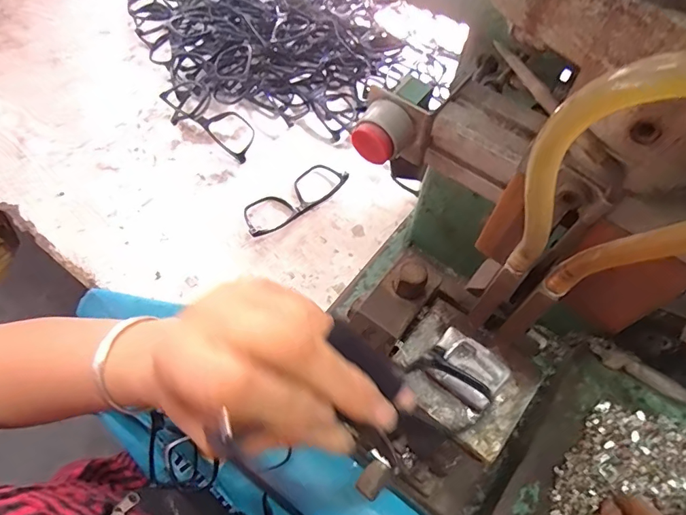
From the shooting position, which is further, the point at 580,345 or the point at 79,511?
the point at 580,345

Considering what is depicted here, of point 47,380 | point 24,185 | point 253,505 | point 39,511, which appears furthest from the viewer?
point 24,185

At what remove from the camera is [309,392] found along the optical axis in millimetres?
174

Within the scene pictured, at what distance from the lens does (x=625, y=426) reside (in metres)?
0.38

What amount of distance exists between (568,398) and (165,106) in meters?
0.64

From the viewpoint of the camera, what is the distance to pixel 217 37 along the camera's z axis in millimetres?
683

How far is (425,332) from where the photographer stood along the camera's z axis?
0.919 ft

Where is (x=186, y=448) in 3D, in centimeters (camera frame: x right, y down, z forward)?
(-16.1, 19.6, 44.6)

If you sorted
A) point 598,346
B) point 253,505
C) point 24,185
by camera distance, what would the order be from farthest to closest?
point 24,185
point 253,505
point 598,346

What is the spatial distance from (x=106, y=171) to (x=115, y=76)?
0.20 meters

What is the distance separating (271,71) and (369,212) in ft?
0.85

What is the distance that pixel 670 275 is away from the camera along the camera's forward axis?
0.15m

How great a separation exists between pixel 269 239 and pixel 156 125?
0.894 ft

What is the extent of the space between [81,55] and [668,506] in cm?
93.6

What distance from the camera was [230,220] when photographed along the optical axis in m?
0.56

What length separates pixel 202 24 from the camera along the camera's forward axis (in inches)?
26.24

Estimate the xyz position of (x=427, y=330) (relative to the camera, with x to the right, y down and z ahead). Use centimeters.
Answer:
(5.3, 4.6, 28.1)

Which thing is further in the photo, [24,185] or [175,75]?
[175,75]

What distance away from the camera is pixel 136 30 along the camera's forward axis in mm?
743

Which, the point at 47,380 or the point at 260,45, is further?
the point at 260,45

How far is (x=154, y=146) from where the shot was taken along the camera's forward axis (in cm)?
63.1

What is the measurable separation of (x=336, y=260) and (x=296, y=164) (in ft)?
0.52

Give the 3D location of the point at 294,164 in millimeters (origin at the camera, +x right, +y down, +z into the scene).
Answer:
(-68, -127, 611)
